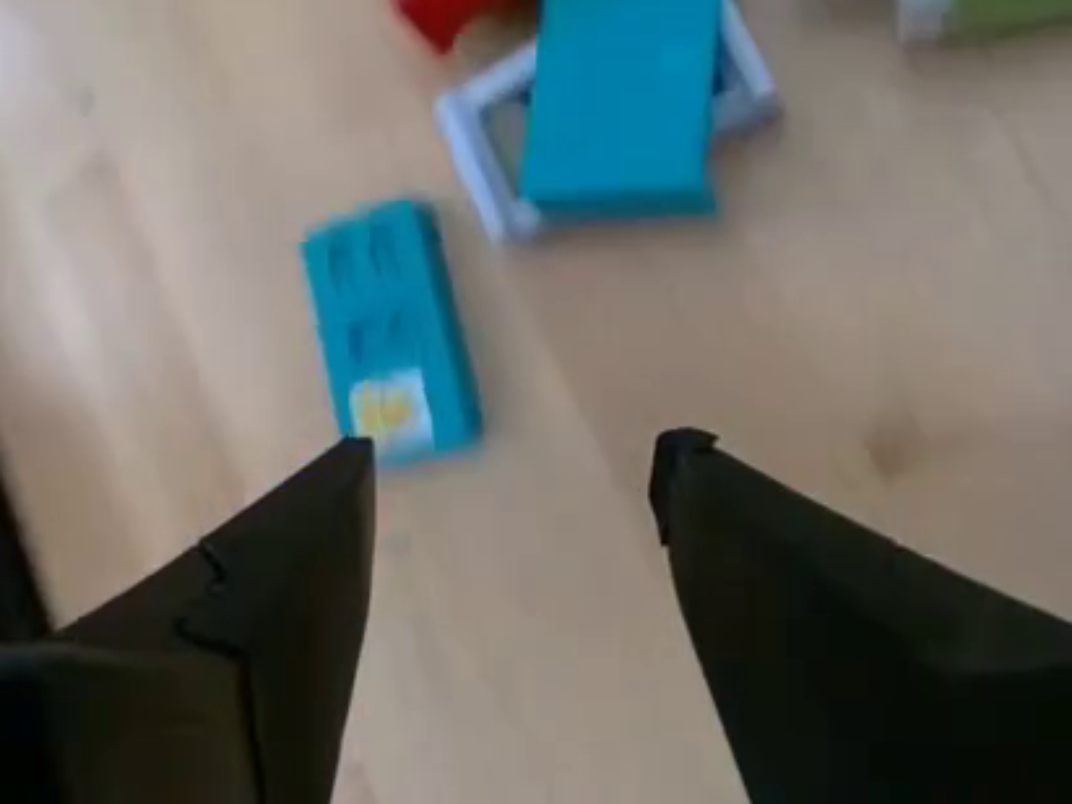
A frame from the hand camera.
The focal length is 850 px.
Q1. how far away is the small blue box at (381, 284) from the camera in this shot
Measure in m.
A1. Approximately 0.190 metres

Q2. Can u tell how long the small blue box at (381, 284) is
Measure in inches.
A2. Approximately 2.2 inches

